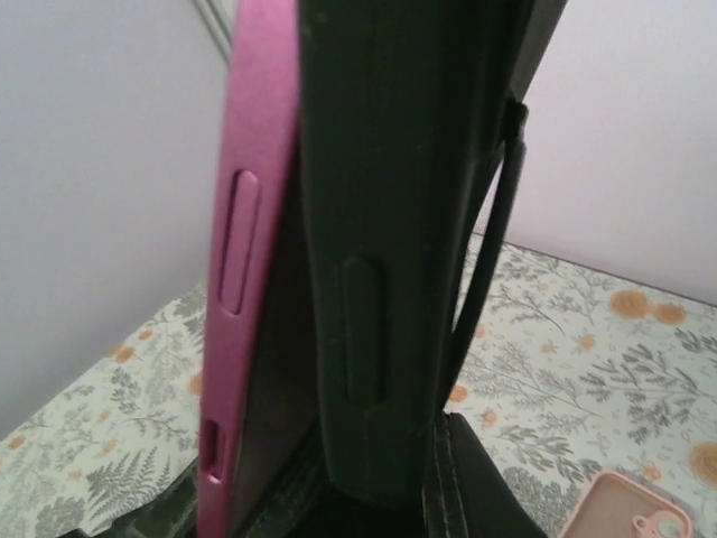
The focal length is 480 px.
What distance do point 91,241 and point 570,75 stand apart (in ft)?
2.273

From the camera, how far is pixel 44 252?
2.372ft

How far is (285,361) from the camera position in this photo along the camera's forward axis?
0.226 ft

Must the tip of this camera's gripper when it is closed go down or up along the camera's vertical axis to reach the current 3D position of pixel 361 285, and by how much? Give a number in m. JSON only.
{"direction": "up", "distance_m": 0.033}

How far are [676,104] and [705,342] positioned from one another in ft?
0.751

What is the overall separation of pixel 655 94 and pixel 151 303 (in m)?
0.784

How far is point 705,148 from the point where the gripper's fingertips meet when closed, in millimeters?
405

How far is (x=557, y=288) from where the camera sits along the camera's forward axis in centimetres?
54.2

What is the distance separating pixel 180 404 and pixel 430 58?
661 millimetres

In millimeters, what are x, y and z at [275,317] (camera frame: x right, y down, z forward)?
(-10, 6, 62)

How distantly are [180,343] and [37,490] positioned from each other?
23.1cm

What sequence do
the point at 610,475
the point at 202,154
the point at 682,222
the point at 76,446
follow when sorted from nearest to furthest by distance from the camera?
the point at 610,475 < the point at 682,222 < the point at 76,446 < the point at 202,154

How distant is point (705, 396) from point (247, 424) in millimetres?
470

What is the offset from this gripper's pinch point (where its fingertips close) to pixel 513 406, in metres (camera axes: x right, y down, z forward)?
(0.142, 0.100, 0.365)

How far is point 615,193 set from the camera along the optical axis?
1.501ft

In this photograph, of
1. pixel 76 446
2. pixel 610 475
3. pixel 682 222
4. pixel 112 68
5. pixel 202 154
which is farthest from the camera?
pixel 202 154

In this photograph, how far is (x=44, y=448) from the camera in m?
0.659

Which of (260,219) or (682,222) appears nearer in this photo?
(260,219)

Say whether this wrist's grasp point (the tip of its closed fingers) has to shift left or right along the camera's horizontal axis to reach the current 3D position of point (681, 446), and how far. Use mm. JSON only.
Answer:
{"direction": "right", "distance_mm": 261}

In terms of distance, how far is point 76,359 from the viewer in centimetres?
79.7

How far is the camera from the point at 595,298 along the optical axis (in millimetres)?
512

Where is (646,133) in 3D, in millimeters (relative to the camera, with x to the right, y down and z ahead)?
(250, -117, 393)

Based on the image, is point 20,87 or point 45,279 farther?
point 45,279

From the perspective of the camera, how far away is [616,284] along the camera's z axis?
515 mm

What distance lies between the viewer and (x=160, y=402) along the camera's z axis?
25.38 inches

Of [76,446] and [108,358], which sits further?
[108,358]

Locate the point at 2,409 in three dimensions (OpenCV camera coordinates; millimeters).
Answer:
(-517, 206, 752)
